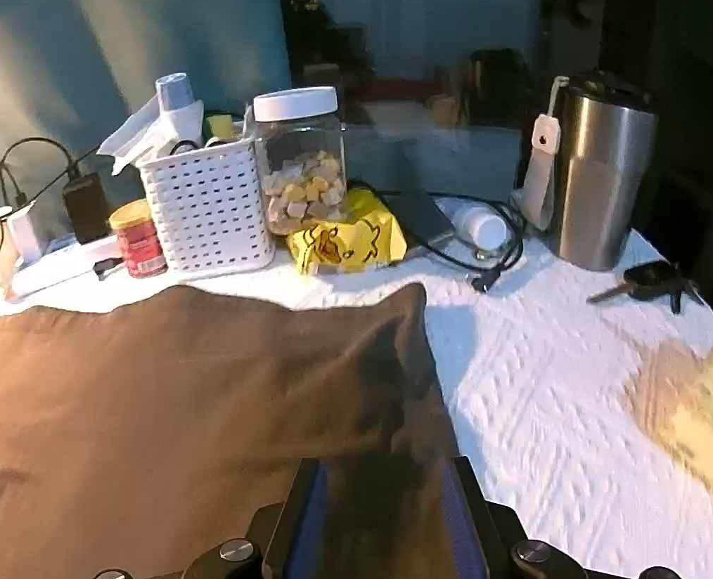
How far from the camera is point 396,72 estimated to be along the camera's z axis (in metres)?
0.453

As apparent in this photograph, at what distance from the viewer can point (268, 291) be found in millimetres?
339

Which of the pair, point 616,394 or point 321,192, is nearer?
point 616,394

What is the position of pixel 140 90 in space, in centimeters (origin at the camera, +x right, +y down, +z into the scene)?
(-20.6, -19.8, 35.1)

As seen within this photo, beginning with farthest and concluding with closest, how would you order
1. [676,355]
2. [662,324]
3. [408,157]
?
[408,157]
[662,324]
[676,355]

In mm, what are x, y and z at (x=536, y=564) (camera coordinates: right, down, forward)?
(32, 49, 62)

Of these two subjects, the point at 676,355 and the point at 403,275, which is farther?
the point at 403,275

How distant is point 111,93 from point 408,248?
0.329m

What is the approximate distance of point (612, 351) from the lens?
25.6cm

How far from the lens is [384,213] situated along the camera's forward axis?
34.1 cm

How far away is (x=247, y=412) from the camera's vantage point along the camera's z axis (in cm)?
21.5

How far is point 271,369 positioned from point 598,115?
28.7cm

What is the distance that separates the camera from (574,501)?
0.171 m

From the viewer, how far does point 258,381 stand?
22.9 cm

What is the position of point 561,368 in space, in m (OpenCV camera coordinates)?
(0.128, 0.047, 0.247)

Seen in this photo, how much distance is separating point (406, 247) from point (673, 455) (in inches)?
9.77

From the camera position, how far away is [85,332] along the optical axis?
11.80 inches

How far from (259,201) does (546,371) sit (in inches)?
9.87

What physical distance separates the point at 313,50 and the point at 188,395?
38.3cm

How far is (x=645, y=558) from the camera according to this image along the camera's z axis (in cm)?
13.8

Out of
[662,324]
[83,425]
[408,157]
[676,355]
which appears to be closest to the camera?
[83,425]

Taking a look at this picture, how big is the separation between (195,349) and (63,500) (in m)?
0.127

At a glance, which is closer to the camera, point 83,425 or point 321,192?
point 83,425
